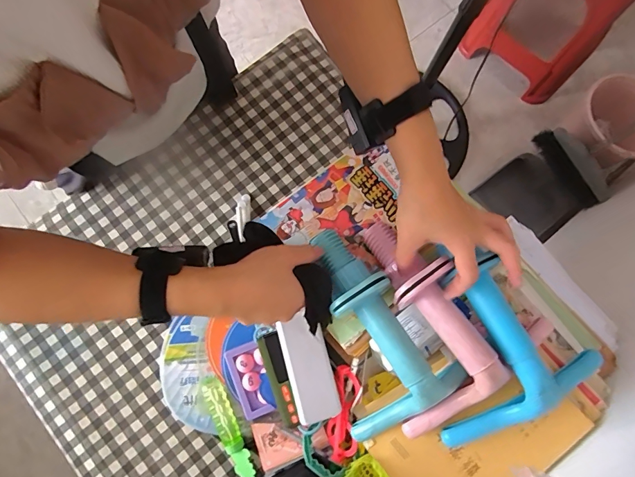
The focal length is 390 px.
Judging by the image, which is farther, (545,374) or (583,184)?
(583,184)

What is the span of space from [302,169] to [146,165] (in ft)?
0.770

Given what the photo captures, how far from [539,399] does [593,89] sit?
3.832 ft

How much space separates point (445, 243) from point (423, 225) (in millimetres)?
26

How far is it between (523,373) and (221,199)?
0.446 metres

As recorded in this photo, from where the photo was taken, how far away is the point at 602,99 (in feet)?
3.773

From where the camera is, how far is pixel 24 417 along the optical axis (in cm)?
127.7

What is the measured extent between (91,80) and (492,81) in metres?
1.418

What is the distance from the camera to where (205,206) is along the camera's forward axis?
57.8 centimetres

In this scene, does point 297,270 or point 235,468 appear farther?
point 235,468

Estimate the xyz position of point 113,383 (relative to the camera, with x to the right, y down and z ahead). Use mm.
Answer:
(-281, 200, 532)

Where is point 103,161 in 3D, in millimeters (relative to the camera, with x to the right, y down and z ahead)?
(-253, -90, 454)

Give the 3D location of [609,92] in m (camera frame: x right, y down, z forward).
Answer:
(0.850, -0.425, 1.135)

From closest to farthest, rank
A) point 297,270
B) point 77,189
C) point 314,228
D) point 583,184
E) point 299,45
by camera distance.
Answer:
1. point 297,270
2. point 314,228
3. point 77,189
4. point 299,45
5. point 583,184

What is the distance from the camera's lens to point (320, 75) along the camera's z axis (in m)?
0.625

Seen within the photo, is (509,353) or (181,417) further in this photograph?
(181,417)

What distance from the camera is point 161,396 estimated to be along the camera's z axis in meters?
0.529

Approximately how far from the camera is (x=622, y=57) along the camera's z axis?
4.526 ft

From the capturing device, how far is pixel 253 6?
145.3cm

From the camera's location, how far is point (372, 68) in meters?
0.327

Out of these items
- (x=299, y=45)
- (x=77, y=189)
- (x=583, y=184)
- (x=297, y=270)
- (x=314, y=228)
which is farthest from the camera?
(x=583, y=184)

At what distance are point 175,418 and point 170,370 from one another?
0.207 ft

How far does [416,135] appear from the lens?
335mm
